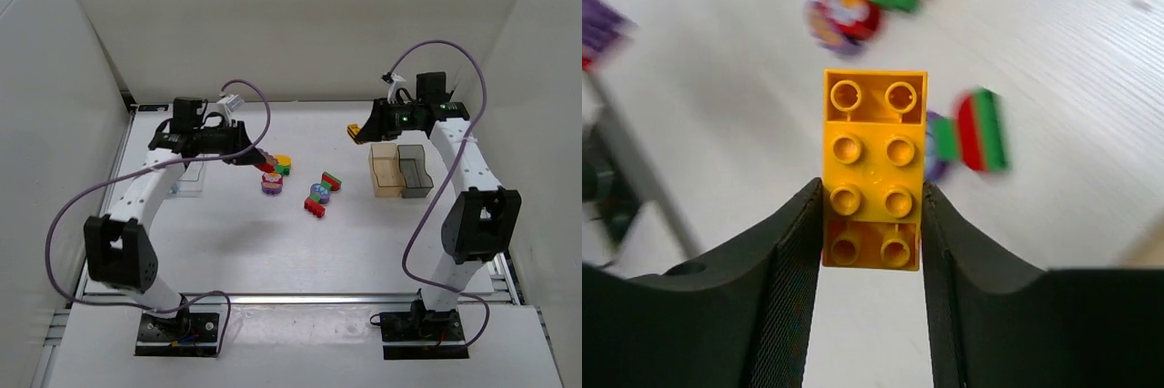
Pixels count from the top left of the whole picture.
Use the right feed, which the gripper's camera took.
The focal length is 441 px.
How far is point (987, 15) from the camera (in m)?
0.368
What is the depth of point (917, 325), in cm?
38.4
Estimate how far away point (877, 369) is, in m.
0.404
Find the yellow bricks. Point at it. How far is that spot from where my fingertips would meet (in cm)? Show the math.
Where the fingertips would meet: at (873, 189), depth ≈ 14.9 cm
Yellow bricks: at (875, 169), depth ≈ 13.4 cm
Forward = object depth − fingertip depth = 13.4 − 14.9 = -1.5 cm
Right of the fingertips ≈ 0.1 cm
Down from the fingertips ≈ -0.8 cm
Straight-line distance = √(forward² + right² + down²) = √((-1.5)² + 0.1² + (-0.8)²) = 1.7 cm
